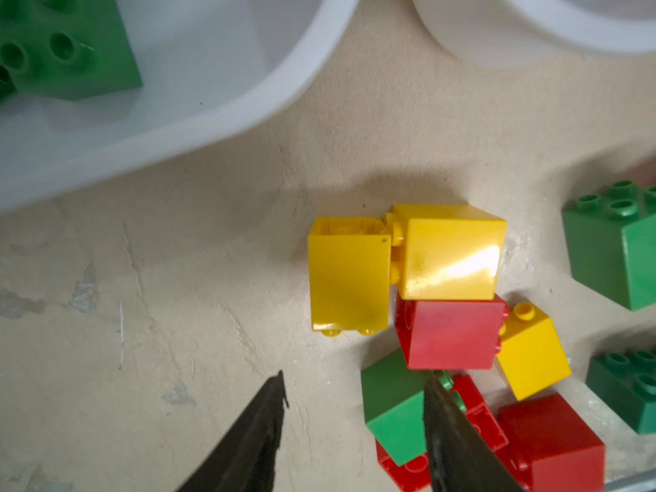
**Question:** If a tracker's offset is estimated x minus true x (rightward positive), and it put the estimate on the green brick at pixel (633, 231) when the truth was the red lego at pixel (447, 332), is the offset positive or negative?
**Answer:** positive

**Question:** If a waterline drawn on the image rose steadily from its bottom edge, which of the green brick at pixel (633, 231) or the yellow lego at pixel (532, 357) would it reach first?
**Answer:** the yellow lego

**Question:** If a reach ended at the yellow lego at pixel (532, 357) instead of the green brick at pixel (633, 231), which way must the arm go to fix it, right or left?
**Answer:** right

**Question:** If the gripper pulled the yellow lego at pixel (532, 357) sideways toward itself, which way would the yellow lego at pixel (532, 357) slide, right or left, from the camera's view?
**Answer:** left

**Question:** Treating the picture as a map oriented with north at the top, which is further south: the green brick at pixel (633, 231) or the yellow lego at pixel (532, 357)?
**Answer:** the yellow lego

